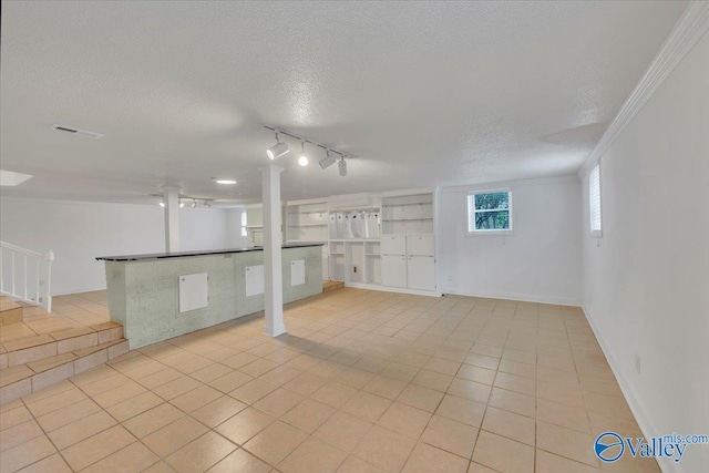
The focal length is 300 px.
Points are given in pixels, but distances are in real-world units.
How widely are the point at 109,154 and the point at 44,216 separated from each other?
509cm

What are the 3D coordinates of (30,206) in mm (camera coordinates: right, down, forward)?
(-6763, -624, 6266)

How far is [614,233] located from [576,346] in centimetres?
148

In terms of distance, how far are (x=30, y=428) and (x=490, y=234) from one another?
637 centimetres

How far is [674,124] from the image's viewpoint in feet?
5.25

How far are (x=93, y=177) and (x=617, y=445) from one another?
21.2 ft

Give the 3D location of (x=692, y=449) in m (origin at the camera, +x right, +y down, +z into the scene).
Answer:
(1.64, 1.03, 1.45)

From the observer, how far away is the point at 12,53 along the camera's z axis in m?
1.46

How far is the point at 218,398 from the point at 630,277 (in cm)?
348

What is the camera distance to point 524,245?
5539 millimetres

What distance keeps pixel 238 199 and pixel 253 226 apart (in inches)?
57.9

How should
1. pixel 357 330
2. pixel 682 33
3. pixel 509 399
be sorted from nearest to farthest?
pixel 682 33
pixel 509 399
pixel 357 330

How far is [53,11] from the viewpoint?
1203 mm

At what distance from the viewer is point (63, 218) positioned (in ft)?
21.9

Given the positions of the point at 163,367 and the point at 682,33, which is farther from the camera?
the point at 163,367

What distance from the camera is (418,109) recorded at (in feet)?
7.36

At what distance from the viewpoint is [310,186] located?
5.86 meters

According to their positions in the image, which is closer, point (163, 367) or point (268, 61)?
point (268, 61)

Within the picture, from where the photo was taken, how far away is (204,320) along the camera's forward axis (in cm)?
437

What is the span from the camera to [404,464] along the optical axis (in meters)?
1.80

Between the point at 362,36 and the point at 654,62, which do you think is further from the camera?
the point at 654,62

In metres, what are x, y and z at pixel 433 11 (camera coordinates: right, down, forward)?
(0.33, -0.93, 1.25)

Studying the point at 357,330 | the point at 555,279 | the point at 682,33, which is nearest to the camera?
the point at 682,33
